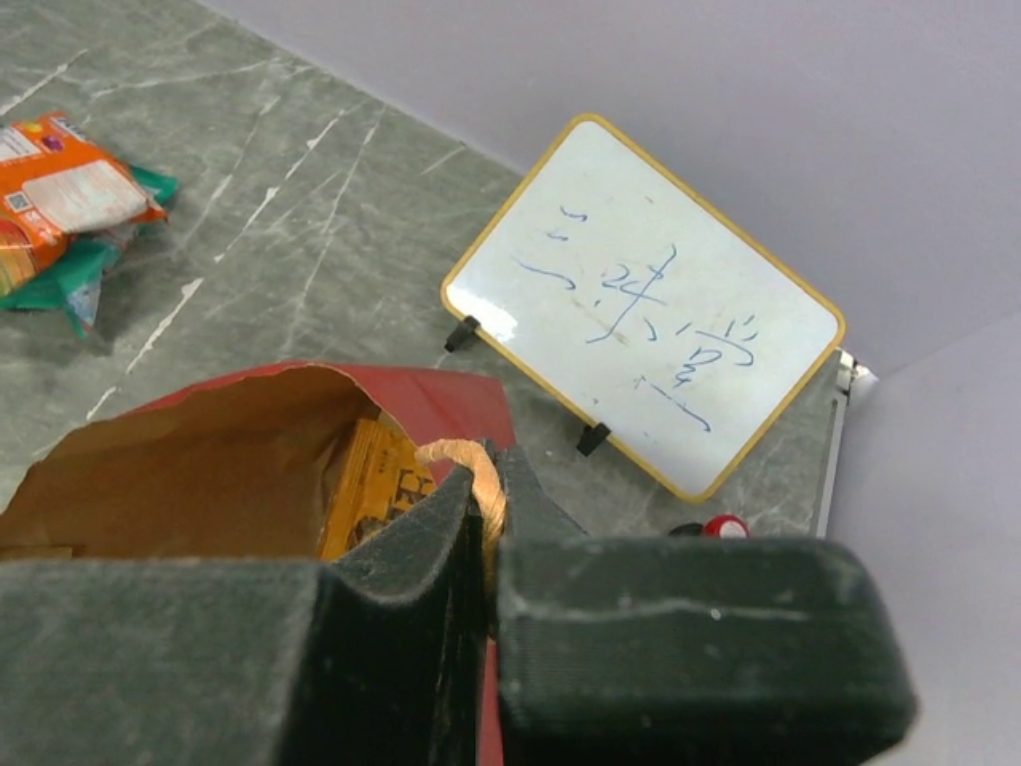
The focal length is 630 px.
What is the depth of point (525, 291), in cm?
54.4
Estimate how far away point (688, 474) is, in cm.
54.7
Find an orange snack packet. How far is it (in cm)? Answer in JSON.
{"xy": [66, 187], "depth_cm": 45.5}
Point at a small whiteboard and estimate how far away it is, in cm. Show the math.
Position in the image: (608, 280)
Endpoints: (508, 199), (775, 417)
Apparent span = √((775 - 508)² + (417 - 199)²) = 345 px
True span ≈ 29.8 cm
Distance from the camera = focal length · true span / apparent span = 630 · 29.8 / 345 = 54.4 cm
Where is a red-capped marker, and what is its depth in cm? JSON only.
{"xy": [731, 522], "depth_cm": 49.4}
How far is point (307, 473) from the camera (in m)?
0.440
